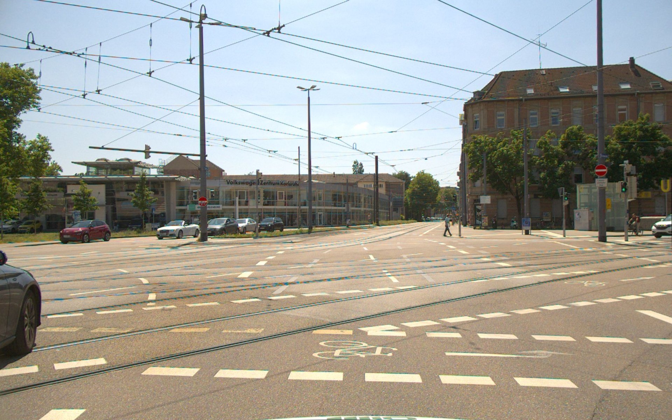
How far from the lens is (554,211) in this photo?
70894 mm

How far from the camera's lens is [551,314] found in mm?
8381

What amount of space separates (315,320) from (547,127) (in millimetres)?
69219

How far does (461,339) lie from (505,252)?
16.5m

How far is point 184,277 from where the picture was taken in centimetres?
1378

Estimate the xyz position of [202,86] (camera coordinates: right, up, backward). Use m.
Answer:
(-9.03, 7.46, -36.76)

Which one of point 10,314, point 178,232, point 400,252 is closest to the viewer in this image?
point 10,314

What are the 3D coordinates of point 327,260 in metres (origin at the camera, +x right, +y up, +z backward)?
(-0.49, -1.72, -18.94)

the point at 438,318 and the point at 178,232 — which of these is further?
the point at 178,232

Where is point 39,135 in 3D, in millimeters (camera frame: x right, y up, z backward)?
(-32279, 7189, -60325)

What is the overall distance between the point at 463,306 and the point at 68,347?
5602mm

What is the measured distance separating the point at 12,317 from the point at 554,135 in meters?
62.3

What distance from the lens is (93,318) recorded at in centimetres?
819

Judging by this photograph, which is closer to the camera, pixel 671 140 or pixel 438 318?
pixel 438 318

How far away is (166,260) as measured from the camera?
19981mm

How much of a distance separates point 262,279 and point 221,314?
4.75 m

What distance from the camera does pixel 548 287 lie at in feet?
36.3

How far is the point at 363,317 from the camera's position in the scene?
8.02 meters

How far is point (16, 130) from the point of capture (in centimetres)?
6376

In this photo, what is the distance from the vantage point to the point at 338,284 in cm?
1194

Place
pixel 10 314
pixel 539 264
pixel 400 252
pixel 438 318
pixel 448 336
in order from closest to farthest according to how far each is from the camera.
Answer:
pixel 10 314
pixel 448 336
pixel 438 318
pixel 539 264
pixel 400 252

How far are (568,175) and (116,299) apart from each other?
6167cm

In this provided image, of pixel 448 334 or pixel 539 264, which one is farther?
pixel 539 264
